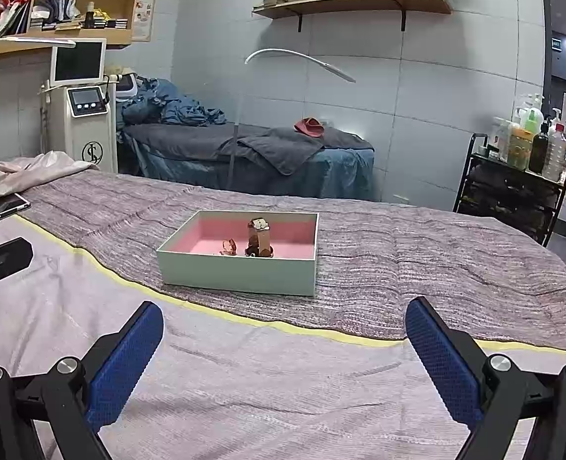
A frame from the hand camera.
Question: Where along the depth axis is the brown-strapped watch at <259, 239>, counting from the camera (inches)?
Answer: 16.2 inches

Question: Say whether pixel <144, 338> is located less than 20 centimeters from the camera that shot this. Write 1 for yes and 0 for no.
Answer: 1

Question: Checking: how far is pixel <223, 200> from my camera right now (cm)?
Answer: 66.3 centimeters

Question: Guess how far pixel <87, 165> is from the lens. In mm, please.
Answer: 811 millimeters

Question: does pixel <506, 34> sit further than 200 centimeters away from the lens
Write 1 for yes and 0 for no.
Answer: 0

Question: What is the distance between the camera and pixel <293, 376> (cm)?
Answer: 23.6 centimeters

